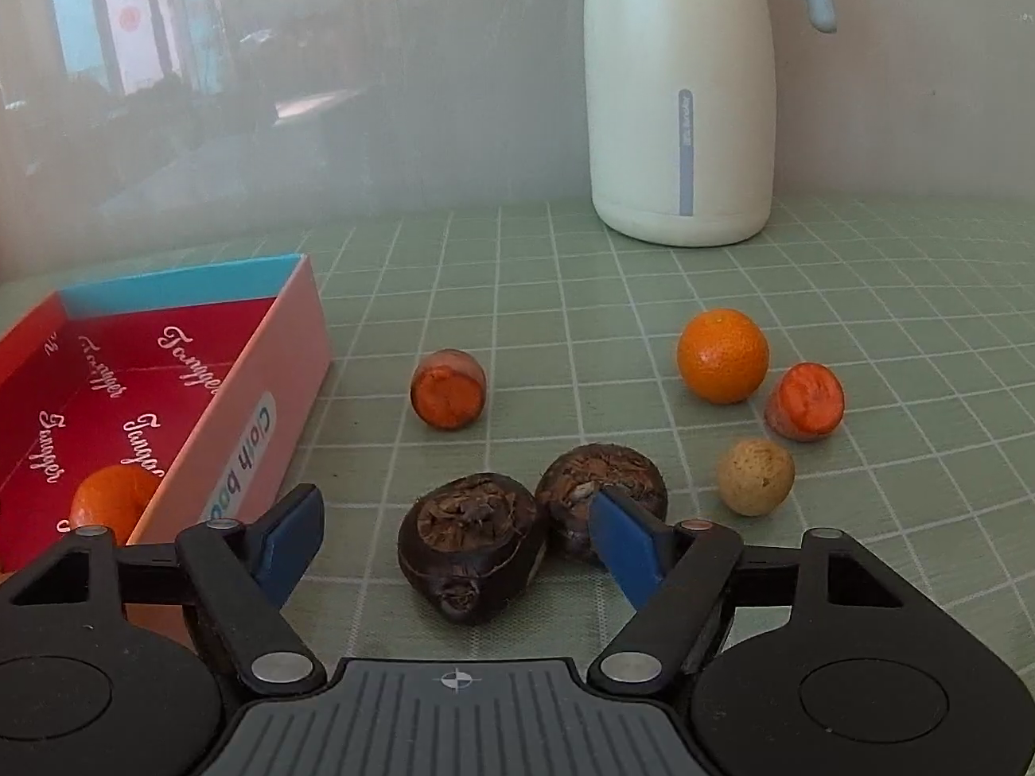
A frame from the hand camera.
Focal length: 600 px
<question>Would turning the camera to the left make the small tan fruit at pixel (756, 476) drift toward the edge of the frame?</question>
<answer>yes</answer>
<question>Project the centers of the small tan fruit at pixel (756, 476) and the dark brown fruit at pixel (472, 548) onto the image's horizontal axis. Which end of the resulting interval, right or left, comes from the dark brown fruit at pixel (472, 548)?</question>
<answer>left</answer>
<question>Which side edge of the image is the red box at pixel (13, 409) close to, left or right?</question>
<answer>left</answer>
